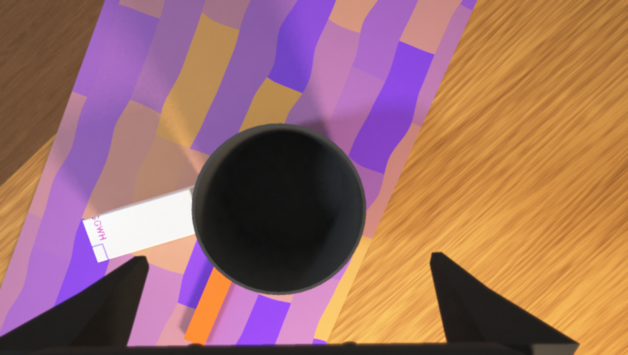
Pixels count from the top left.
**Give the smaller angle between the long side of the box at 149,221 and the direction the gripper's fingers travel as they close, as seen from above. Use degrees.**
16 deg

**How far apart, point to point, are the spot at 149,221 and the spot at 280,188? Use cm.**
10.5 cm

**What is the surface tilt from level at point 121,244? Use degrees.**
0 deg

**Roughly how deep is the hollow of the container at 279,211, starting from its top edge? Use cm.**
9.9 cm

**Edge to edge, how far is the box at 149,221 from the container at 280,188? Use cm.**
1.3 cm

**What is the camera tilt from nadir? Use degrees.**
6 deg

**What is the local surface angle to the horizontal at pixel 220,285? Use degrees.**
0 deg

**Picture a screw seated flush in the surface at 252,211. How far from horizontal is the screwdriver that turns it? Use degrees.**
90 deg

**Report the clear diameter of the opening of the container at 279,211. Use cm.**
10.0 cm

